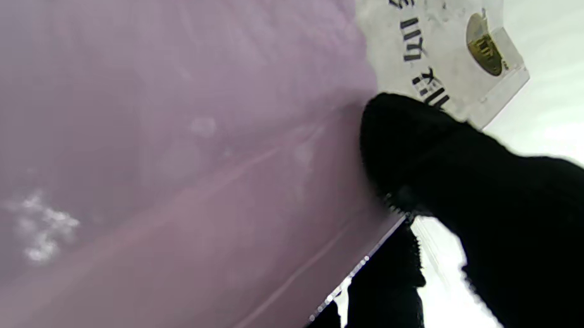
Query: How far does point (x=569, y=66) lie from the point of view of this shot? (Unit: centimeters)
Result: Around 103.2 centimeters
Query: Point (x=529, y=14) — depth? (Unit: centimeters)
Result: Around 105.0 centimeters
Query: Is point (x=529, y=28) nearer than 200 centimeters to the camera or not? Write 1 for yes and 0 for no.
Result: 1
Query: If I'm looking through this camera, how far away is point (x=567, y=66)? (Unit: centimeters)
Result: Around 103.5 centimeters
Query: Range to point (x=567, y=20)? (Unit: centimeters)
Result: Around 98.7 centimeters
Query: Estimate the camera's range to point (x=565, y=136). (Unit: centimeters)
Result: Around 112.2 centimeters
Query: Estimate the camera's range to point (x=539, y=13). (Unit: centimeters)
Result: Around 103.3 centimeters
